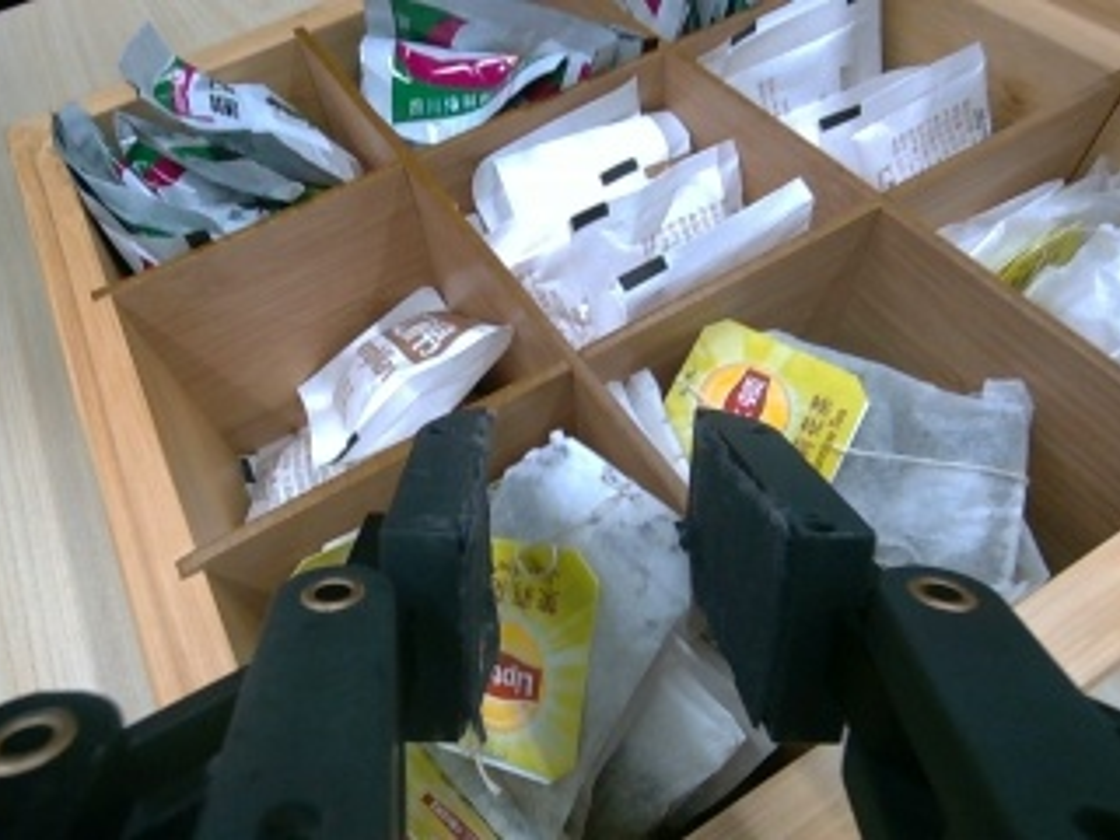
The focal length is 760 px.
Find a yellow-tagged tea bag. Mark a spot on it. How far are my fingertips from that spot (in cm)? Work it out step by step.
Where the fingertips would meet: pixel (583, 463), depth ≈ 11.2 cm
Yellow-tagged tea bag: pixel (544, 572), depth ≈ 11.2 cm
Forward = object depth - fingertip depth = 11.2 - 11.2 = 0.0 cm
Right of the fingertips ≈ -0.6 cm
Down from the fingertips ≈ 1.6 cm
Total distance = √(forward² + right² + down²) = √(0.0² + (-0.6)² + 1.6²) = 1.7 cm
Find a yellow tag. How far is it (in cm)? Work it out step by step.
Position in the image: (750, 376)
Edge pixels: (679, 372), (845, 447)
Size in pixels = √((845 - 679)² + (447 - 372)²) = 182 px
Physical size ≈ 3.2 cm
Distance from the camera = focal length × physical size / size in pixels = 760 × 3.2 / 182 = 13.4 cm
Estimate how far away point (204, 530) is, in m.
0.130
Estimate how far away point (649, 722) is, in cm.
11.2
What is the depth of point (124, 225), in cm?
16.7
